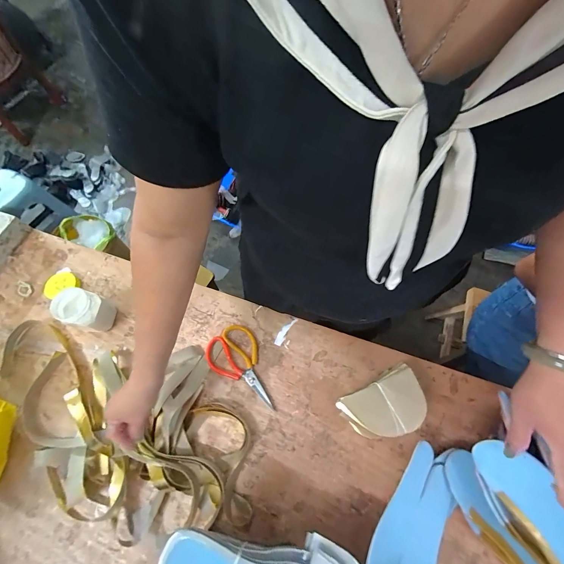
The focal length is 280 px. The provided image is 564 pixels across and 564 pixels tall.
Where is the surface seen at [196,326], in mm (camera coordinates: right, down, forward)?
(-194, 100, 630)

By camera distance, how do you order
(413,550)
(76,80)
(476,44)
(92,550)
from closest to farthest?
(476,44) → (413,550) → (92,550) → (76,80)

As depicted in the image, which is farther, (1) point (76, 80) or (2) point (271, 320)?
(1) point (76, 80)

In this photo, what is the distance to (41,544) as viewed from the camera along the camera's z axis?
1.587 ft

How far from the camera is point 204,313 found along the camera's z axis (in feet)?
2.100

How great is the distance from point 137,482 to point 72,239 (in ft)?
3.872

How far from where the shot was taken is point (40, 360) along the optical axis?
0.595 metres

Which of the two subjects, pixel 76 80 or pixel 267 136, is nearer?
pixel 267 136

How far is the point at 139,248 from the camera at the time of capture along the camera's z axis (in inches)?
14.07

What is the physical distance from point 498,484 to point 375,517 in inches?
7.98

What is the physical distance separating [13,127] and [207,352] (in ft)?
7.810

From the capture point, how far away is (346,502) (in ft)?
1.620

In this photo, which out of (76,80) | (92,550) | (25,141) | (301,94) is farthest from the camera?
(76,80)

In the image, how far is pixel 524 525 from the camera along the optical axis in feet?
1.356

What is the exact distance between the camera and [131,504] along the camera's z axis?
50.0 centimetres

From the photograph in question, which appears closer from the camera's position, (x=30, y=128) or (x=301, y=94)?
(x=301, y=94)

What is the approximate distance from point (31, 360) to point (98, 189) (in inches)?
54.54

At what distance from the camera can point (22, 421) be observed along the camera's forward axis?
0.531 meters

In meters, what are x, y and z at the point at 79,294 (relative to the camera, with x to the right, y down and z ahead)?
(-0.418, 0.026, 0.575)

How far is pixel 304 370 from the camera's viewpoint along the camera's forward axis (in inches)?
22.98

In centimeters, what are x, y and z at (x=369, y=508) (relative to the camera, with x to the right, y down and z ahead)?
(15.2, 39.4, 48.4)

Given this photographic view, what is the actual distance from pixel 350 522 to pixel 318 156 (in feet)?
1.897

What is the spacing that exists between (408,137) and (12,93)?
2.775m
